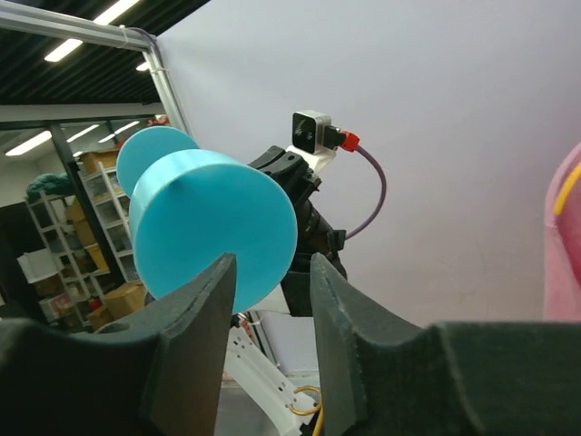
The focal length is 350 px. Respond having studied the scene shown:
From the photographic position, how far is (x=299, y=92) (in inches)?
28.63

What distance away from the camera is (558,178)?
1.359 ft

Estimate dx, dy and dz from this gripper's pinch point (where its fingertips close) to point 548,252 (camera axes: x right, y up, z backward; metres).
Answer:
(0.349, -0.029, -0.309)

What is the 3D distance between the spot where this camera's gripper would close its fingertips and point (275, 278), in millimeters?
55

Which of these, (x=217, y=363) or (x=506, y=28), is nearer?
(x=217, y=363)

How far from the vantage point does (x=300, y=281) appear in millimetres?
436

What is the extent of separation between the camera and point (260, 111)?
2.537 feet

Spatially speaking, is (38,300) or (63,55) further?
(38,300)

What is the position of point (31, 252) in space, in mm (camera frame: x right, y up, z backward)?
(-3012, -427, -4103)

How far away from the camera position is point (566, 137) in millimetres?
572

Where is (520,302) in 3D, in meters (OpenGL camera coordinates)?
(0.449, -0.167, -0.674)

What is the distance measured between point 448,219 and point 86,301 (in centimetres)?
463.1

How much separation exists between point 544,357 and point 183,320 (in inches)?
2.66

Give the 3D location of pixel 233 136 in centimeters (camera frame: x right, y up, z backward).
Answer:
(-12.5, 18.3, -81.9)

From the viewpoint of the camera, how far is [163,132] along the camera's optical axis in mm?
299

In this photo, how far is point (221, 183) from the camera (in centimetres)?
17.2

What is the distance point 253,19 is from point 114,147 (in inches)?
164.86

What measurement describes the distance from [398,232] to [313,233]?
37.0 cm

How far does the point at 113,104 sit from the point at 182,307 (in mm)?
5125

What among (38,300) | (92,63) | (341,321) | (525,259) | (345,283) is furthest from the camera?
(38,300)

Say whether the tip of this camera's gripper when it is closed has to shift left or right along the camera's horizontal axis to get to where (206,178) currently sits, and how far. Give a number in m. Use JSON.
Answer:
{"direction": "left", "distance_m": 0.032}

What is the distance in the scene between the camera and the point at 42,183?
429.2 cm

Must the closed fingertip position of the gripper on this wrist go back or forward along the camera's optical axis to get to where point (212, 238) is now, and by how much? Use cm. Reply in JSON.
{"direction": "forward", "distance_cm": 3.2}

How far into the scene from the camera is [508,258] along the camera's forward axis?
661 mm

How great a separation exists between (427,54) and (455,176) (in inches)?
8.87

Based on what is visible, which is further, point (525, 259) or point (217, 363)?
point (525, 259)

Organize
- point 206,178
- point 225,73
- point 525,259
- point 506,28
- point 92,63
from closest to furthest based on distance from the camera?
point 206,178
point 506,28
point 525,259
point 225,73
point 92,63
